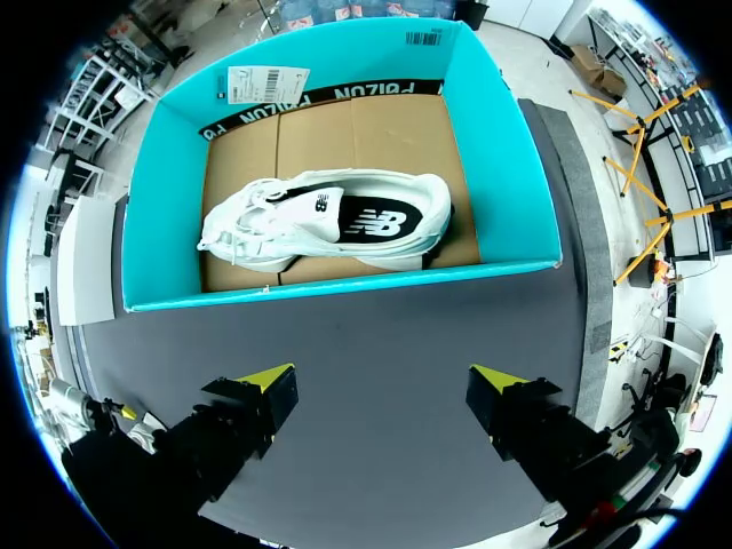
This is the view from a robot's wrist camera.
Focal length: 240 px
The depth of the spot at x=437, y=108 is 0.282 m.
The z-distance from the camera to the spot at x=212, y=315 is 0.293 m.
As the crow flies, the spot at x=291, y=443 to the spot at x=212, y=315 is 0.231 m.
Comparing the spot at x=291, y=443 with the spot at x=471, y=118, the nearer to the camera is the spot at x=471, y=118.
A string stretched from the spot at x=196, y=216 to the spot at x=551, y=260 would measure 0.430 m.
